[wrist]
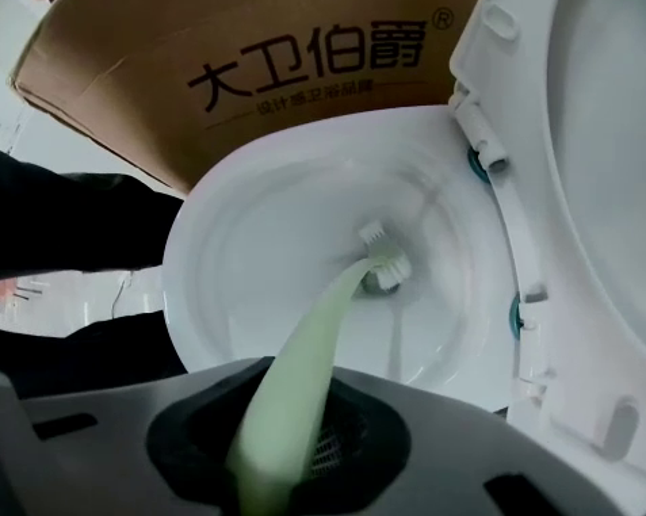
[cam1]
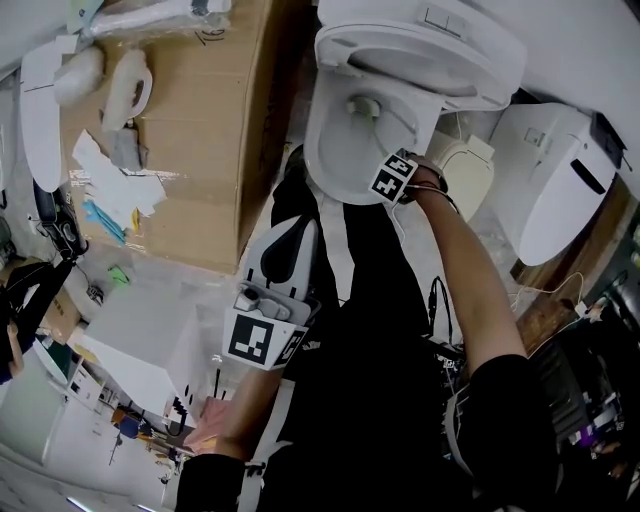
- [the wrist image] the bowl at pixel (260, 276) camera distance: 31.7 centimeters
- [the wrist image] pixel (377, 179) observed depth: 27.3 centimeters
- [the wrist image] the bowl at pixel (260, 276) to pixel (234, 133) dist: 26.0 centimeters
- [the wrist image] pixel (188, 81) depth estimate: 19.7 centimeters
